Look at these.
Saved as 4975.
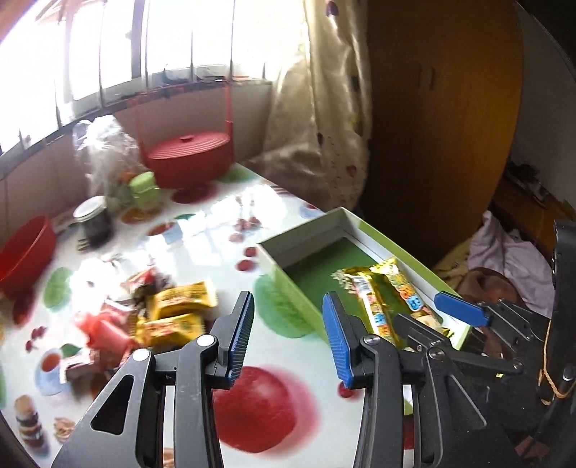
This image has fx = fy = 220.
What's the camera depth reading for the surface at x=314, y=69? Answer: 53.1 cm
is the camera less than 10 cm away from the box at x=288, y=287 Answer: no
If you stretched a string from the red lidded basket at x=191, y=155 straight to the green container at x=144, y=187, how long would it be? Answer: 11.8 cm
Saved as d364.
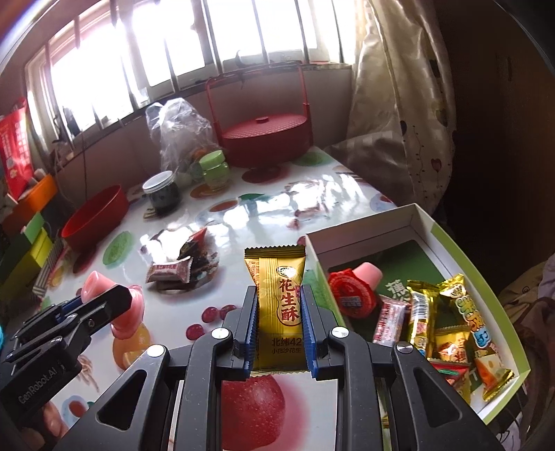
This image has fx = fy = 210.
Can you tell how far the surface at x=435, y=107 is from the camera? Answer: 40.4 cm
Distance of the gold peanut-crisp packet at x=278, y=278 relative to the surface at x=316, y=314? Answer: 3.6 cm
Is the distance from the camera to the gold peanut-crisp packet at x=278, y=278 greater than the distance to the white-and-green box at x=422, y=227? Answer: no
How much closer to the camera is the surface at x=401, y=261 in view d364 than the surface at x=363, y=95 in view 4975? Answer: 34.2 cm
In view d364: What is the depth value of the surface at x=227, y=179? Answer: 41.5 cm
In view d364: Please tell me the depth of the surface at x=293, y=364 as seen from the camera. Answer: 8.9 cm
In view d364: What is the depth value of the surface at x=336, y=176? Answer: 36.6 cm
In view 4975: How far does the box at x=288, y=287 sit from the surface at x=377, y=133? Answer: 86.4 cm
